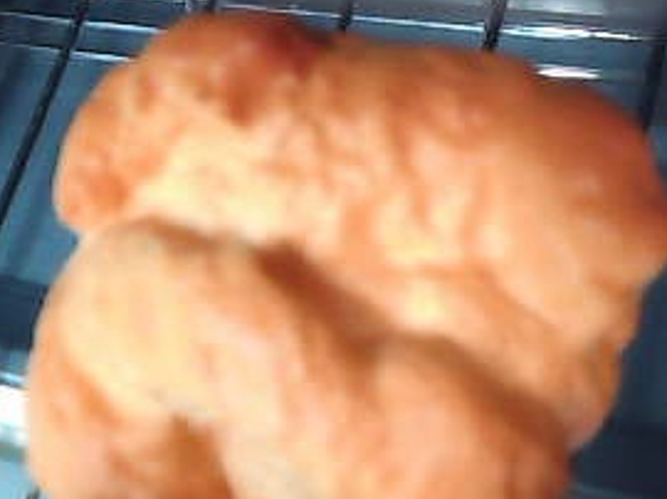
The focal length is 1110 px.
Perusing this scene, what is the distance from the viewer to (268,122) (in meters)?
0.087

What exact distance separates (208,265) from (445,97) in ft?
0.075

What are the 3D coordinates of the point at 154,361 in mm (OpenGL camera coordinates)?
(-13, -8, -83)

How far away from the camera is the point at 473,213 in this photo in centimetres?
8.4

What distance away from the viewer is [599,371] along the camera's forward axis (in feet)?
0.285

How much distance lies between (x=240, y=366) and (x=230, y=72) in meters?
0.024

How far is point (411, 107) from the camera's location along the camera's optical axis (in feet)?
0.287

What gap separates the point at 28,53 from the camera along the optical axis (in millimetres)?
264

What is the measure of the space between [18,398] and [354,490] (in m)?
0.144

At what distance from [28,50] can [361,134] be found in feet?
0.645

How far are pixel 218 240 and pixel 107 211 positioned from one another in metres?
0.011

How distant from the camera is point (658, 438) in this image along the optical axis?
0.191 m

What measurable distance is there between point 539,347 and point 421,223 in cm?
1.3

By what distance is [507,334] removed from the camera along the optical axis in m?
0.084

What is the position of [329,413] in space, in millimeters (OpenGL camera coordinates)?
(0, -12, -79)

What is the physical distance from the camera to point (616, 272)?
0.086 metres

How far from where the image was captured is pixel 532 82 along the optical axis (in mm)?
91

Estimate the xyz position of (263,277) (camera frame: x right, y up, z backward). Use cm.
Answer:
(-0.5, -0.2, -8.2)
